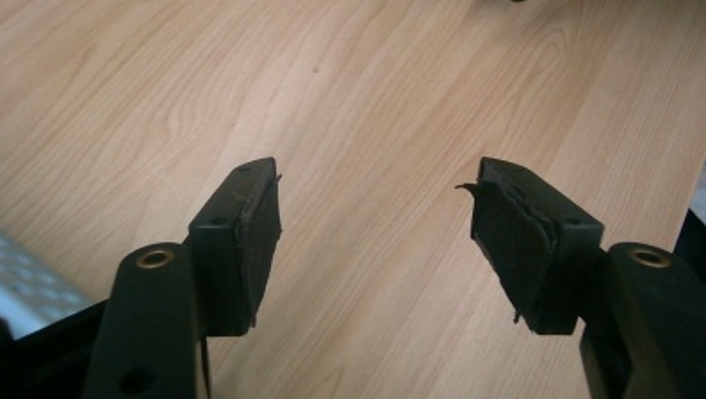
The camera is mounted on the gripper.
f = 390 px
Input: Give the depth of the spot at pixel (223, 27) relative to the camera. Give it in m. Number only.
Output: 0.246
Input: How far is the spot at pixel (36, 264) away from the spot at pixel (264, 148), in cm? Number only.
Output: 12.5
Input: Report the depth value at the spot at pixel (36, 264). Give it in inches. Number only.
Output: 7.3
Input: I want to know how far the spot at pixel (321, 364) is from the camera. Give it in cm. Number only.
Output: 18.7
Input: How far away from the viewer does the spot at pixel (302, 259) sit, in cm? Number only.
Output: 20.2
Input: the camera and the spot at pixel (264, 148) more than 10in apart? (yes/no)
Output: No.
